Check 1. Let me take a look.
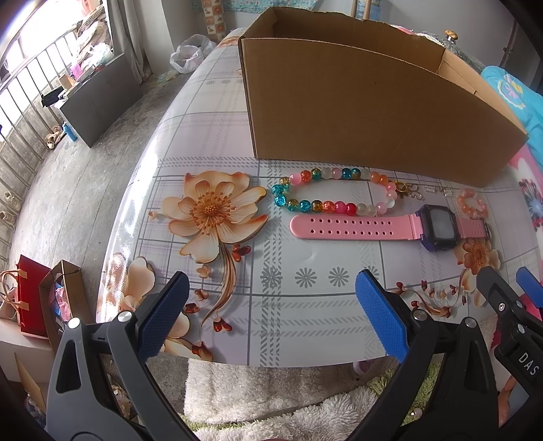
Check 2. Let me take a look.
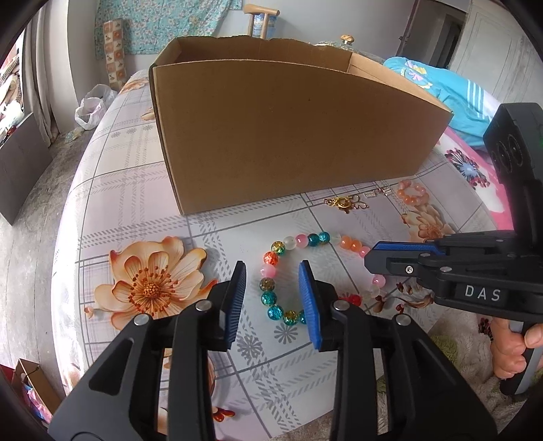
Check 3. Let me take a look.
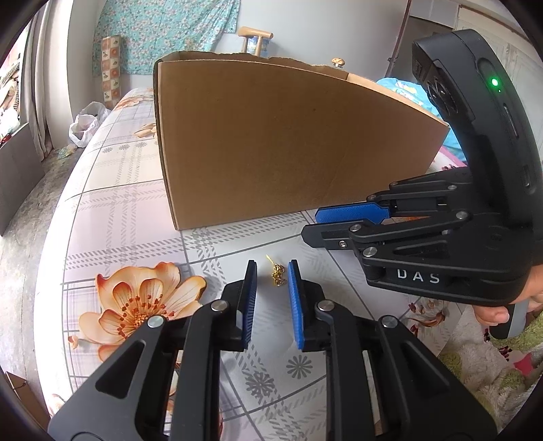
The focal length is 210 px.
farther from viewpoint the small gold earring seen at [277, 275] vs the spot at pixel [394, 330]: the small gold earring seen at [277, 275]
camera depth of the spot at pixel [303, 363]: 95 millimeters
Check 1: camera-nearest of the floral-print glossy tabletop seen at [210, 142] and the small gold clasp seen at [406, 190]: the small gold clasp
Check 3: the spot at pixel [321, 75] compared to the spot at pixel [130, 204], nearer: the spot at pixel [321, 75]
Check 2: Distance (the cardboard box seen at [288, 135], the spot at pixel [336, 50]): 291 millimeters
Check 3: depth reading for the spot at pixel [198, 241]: 141 millimeters
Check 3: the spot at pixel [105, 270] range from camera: 103 millimeters
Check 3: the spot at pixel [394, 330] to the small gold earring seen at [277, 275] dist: 86 millimeters
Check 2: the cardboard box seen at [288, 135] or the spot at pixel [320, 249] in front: the cardboard box seen at [288, 135]
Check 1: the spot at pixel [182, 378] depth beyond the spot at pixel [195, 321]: 290 millimeters
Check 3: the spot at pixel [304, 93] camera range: 97 millimeters
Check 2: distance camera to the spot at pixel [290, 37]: 1568 millimeters
